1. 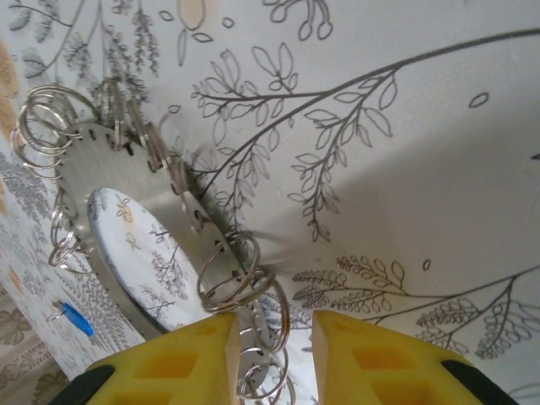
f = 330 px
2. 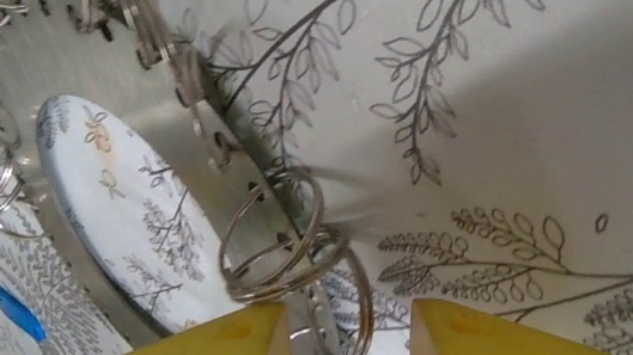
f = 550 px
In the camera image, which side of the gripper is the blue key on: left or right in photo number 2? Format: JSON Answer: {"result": "left"}
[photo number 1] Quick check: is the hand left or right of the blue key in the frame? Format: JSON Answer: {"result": "right"}
